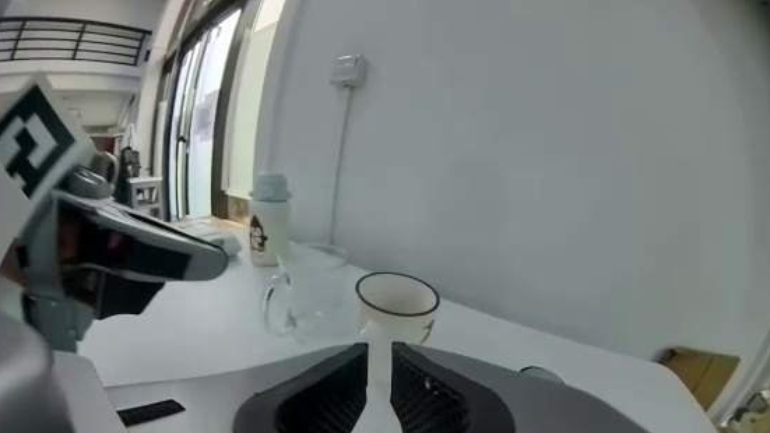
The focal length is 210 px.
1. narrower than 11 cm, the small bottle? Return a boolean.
True
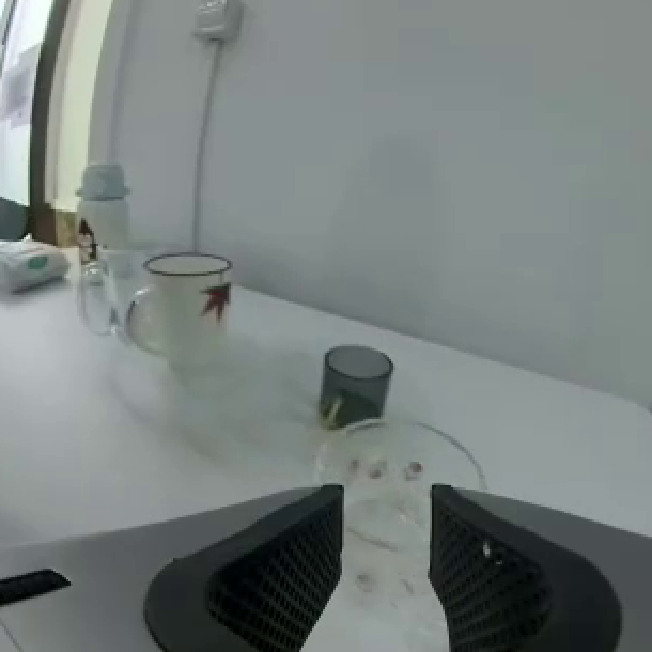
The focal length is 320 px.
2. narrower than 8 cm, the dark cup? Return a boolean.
True
